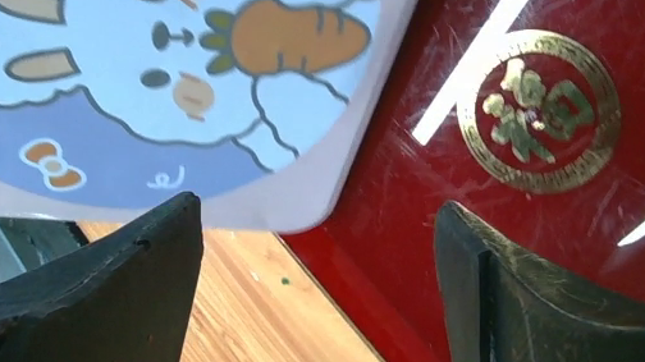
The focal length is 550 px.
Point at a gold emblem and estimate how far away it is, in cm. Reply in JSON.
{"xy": [538, 102], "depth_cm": 18.4}
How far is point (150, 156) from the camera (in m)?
0.21
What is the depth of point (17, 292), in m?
0.08
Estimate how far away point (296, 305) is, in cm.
29.5
